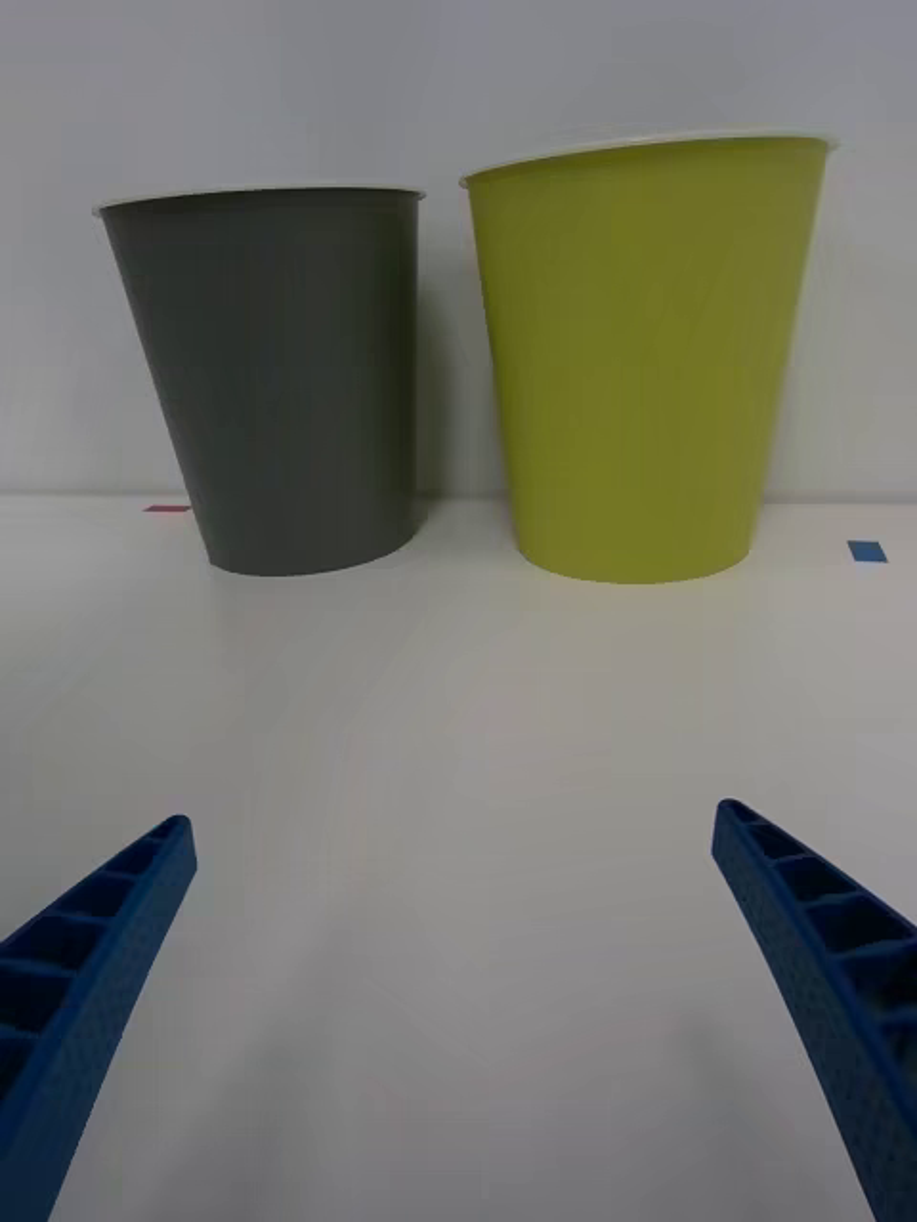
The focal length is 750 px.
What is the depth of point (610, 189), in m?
0.354
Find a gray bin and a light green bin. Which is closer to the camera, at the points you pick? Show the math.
Gray bin: at (281, 363), depth ≈ 44.0 cm
Light green bin: at (640, 337), depth ≈ 38.7 cm
Compare the depths: 38.7 < 44.0
Answer: light green bin
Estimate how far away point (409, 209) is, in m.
0.459
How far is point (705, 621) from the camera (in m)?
0.403
